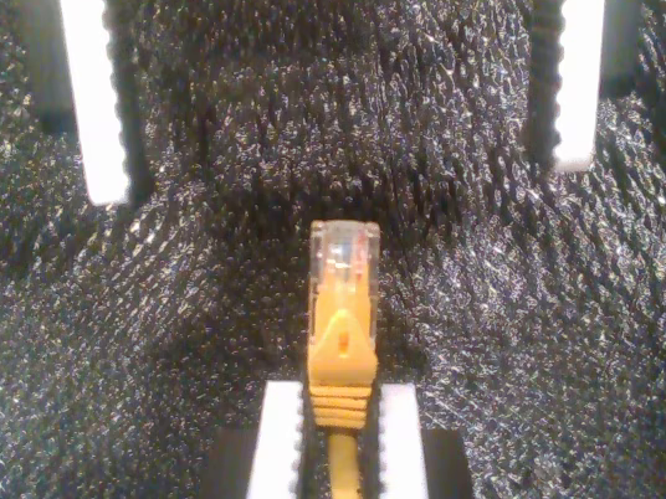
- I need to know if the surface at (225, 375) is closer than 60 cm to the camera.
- Yep
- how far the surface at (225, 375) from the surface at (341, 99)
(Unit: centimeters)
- 15 cm
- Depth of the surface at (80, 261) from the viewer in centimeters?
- 39 cm
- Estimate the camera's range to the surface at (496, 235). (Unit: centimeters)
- 39 cm
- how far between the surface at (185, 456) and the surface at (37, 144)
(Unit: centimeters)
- 18 cm
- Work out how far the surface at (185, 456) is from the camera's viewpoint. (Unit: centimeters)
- 38 cm
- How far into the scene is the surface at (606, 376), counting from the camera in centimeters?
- 38 cm
